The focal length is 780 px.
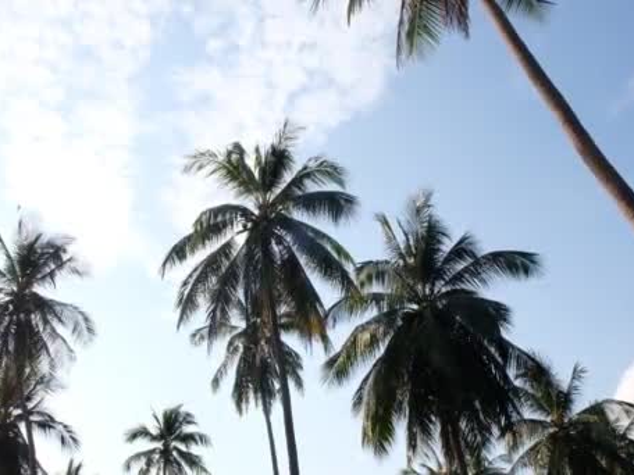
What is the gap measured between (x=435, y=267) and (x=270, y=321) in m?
5.46

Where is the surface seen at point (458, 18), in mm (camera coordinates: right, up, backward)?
(2755, 4276, -15190)

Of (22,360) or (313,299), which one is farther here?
(22,360)

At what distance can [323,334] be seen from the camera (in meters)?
23.5

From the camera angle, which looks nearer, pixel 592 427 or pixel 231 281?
pixel 231 281

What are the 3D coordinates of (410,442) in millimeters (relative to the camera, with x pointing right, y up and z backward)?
(2765, -6045, -22901)

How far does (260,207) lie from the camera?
2431 centimetres

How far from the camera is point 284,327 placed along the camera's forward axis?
36.5 m

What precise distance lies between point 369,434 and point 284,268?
17.9 ft

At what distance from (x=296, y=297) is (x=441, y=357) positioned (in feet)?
15.1

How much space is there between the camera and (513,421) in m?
24.8

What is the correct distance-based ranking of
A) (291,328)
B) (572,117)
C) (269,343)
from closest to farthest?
1. (572,117)
2. (269,343)
3. (291,328)

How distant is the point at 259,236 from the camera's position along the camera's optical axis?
76.7 feet

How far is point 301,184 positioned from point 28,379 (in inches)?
584

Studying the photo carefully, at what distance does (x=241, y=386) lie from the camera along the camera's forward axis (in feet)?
107

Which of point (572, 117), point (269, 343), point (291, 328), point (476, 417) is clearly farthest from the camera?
point (291, 328)

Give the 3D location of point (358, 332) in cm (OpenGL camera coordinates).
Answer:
(127, -296, -2413)

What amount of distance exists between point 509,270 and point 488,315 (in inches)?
104

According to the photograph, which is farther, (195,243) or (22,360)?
(22,360)

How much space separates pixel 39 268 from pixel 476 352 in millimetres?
17397

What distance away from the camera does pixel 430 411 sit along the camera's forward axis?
22894 mm

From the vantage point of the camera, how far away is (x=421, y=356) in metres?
22.5

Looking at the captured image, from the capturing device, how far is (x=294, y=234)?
23.6 meters
